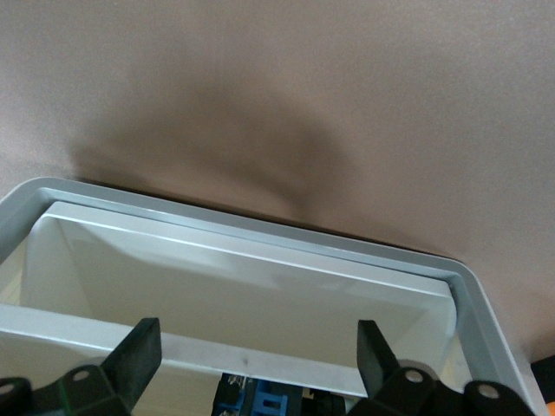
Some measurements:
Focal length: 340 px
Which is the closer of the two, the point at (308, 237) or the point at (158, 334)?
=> The point at (158, 334).
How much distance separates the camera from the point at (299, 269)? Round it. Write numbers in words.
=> Eight inches.
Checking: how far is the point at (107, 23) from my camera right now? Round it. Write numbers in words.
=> Six inches.
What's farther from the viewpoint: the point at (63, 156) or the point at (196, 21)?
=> The point at (63, 156).
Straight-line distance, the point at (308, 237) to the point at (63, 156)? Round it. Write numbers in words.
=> Six inches.
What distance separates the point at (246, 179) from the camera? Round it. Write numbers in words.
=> Eight inches.
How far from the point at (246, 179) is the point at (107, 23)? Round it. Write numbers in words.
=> Four inches.
